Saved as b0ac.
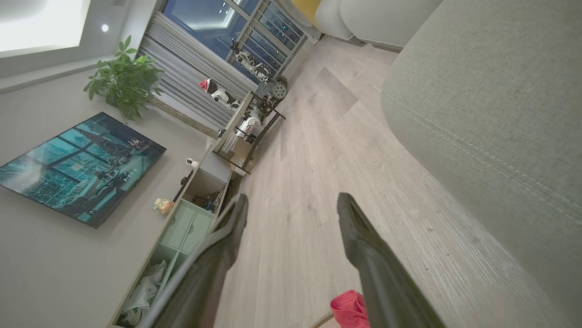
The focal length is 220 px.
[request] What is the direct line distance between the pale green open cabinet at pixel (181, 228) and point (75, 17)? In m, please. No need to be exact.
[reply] 2.9 metres
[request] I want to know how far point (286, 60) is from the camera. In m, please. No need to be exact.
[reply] 3.7 metres
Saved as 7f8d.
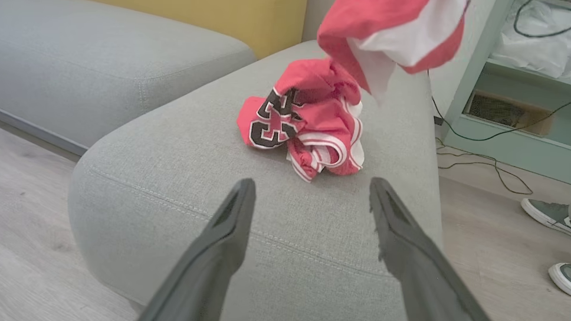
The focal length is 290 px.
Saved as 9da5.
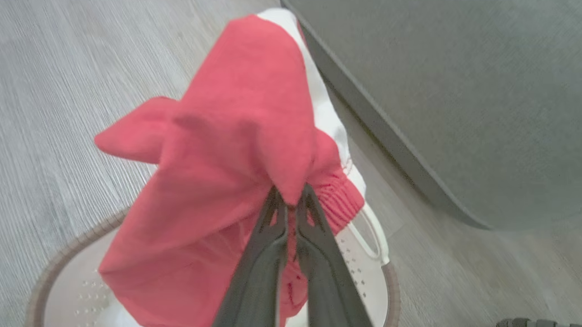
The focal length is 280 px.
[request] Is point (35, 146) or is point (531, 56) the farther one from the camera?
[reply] Point (35, 146)
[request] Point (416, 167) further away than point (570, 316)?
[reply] No
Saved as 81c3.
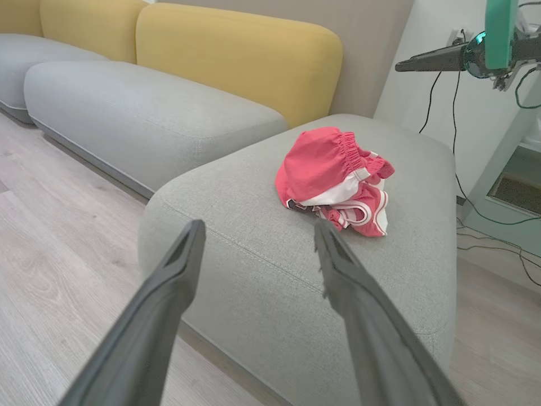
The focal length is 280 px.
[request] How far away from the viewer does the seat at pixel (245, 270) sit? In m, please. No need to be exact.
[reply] 0.4 metres
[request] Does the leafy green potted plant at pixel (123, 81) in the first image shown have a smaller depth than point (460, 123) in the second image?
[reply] No
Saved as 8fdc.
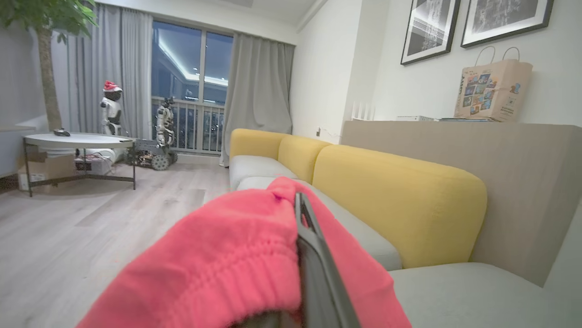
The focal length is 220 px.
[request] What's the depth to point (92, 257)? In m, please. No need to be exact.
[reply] 1.1 metres
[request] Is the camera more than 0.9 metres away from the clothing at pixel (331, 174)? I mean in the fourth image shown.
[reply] No
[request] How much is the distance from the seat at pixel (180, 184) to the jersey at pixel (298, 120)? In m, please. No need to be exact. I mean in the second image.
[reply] 0.2 metres
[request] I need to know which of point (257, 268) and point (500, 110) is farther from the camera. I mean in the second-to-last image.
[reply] Point (500, 110)
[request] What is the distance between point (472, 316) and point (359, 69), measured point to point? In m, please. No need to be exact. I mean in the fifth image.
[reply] 2.0 metres
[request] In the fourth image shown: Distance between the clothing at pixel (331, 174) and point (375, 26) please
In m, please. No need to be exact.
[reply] 1.1 metres
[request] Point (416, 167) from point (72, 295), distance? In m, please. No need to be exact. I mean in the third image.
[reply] 0.4 metres
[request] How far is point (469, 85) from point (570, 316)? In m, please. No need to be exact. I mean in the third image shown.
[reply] 0.5 metres
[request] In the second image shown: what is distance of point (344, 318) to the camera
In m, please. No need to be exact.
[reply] 0.3 metres
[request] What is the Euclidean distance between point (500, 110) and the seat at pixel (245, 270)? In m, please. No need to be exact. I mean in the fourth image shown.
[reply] 1.4 metres
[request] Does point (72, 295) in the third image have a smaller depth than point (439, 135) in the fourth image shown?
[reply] Yes
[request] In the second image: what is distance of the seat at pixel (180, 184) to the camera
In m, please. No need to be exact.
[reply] 0.4 metres
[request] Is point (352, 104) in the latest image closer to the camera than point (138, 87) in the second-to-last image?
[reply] No
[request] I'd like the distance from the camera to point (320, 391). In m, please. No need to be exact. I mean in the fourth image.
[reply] 0.4 metres
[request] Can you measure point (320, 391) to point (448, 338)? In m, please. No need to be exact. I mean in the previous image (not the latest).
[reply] 0.2 metres
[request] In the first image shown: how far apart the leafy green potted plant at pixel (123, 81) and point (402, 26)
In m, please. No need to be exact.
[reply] 2.9 metres
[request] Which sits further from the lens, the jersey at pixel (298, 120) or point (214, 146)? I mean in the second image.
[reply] Point (214, 146)
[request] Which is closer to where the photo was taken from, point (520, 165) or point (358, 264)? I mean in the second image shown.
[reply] Point (358, 264)
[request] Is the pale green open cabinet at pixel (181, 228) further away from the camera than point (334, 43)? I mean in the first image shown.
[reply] No
